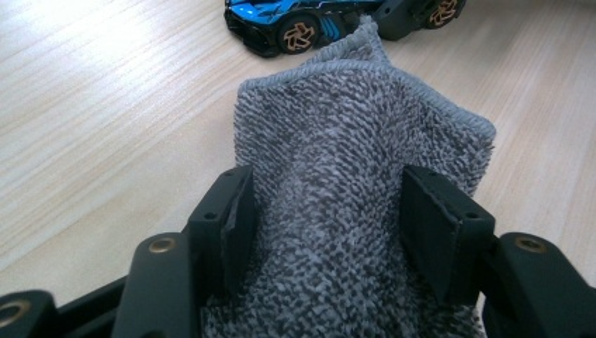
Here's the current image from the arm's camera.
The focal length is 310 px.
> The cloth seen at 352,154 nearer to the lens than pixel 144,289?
no
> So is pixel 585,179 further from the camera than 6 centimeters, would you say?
yes
